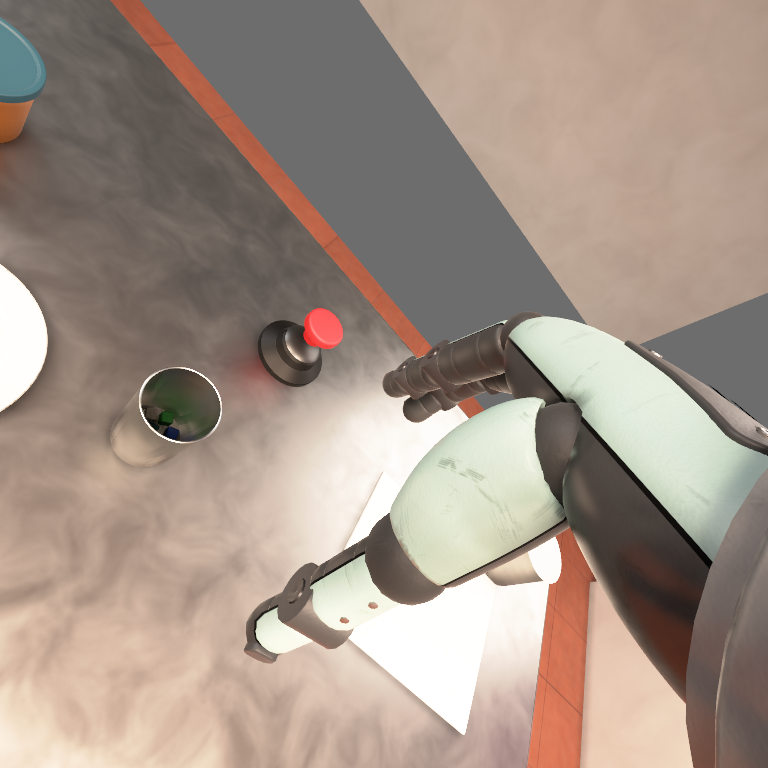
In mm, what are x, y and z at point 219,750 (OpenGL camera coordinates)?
(-146, -325, -403)

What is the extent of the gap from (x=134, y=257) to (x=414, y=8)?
3879mm

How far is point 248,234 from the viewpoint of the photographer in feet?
2.131

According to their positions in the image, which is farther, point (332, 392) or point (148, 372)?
point (332, 392)

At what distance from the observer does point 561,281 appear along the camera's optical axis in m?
4.154

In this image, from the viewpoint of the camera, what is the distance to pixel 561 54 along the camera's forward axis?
318.6 cm

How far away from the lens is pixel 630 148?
3.364 meters

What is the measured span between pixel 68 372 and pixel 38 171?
22.9 cm

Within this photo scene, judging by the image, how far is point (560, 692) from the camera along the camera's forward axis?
2.082 meters

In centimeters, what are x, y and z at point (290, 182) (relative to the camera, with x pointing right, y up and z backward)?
(-43.3, 93.2, -210.2)

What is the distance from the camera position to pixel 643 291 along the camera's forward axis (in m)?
3.941

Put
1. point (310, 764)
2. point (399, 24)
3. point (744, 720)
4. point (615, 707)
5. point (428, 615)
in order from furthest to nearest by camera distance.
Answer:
point (399, 24)
point (615, 707)
point (428, 615)
point (310, 764)
point (744, 720)

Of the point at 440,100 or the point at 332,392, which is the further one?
the point at 440,100

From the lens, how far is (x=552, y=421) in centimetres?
7.6

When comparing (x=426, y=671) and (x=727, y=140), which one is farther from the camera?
(x=727, y=140)

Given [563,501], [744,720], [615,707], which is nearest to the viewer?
[744,720]

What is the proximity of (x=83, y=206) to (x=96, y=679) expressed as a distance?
1.522ft

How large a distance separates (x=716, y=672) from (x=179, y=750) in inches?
19.20

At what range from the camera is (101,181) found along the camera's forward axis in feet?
1.723

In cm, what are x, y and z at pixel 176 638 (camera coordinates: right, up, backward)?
(-18.8, -23.0, -41.1)

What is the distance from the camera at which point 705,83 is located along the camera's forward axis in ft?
9.850

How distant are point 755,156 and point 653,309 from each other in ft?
4.181

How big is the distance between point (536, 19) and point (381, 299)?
249.9 cm
